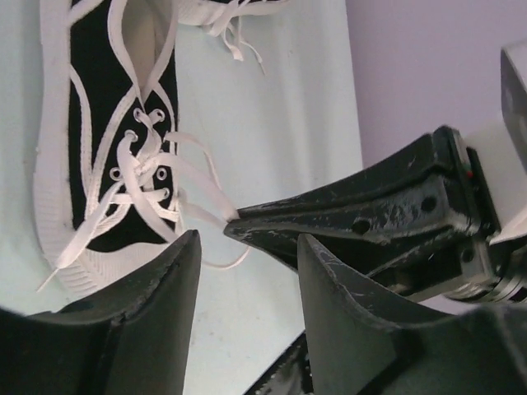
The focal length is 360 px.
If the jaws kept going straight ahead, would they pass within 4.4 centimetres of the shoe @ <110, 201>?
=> no
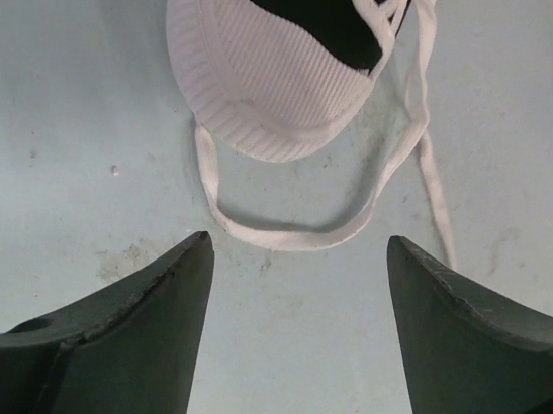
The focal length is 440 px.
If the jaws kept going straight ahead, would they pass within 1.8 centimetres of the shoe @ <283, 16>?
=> no
